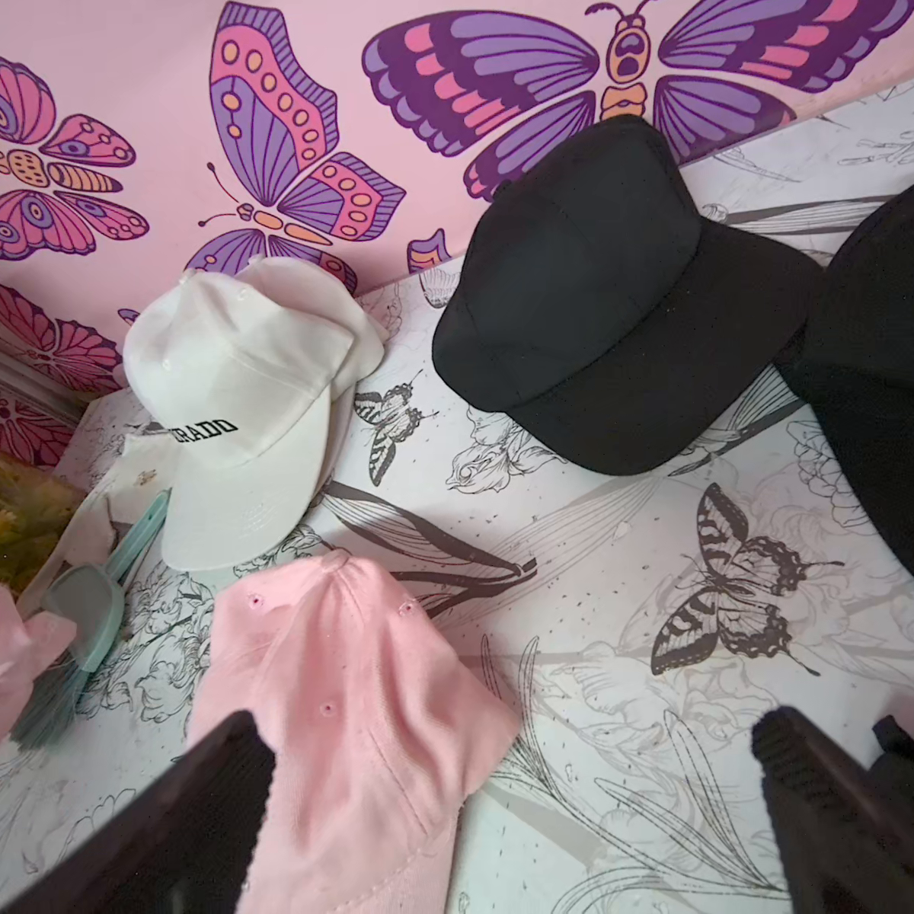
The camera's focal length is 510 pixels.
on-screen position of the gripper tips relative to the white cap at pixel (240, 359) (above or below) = Below.
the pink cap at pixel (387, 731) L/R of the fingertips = Left.
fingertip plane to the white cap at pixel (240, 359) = 265 millimeters.
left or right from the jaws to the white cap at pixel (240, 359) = Left.
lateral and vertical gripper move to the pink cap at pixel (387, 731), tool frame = Left by 53 millimeters / down by 109 millimeters.
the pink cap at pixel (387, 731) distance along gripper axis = 82 millimeters.
